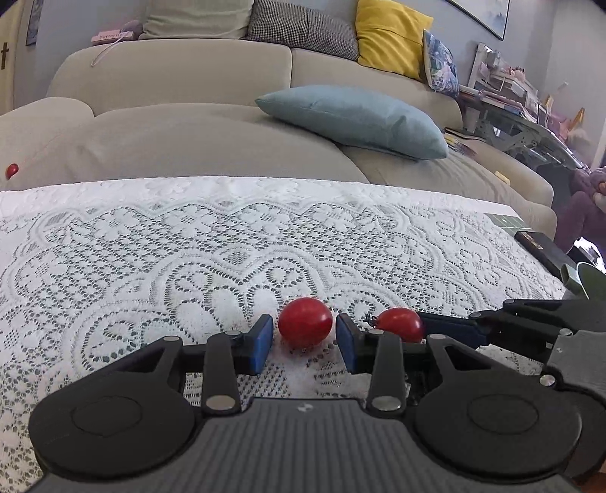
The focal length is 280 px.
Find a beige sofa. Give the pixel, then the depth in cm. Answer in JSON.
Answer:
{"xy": [189, 125], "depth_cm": 49.2}

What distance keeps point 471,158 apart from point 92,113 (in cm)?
145.9

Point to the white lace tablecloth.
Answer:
(152, 247)

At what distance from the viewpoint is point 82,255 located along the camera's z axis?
183 millimetres

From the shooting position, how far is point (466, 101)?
4.111 ft

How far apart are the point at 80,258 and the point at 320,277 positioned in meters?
0.203

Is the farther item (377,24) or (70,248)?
(377,24)

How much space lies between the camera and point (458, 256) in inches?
11.65

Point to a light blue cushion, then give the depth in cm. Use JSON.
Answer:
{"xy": [356, 120], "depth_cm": 56.0}

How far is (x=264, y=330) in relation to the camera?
0.414ft

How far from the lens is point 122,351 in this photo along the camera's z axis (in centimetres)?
13.1

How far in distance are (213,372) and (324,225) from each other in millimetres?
227

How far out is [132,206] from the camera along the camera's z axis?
0.254 metres

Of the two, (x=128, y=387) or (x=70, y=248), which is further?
(x=70, y=248)

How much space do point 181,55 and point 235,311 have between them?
3.385 feet

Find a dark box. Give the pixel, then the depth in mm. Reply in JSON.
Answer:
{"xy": [545, 248], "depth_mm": 364}

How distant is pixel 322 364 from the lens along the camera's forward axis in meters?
0.156

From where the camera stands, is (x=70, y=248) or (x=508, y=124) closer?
(x=70, y=248)

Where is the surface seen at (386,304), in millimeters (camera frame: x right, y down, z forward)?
(63, 39, 210)

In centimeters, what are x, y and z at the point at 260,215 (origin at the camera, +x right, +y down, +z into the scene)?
(-4.5, -3.8, 28.1)

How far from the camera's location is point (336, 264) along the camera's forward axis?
0.239 metres
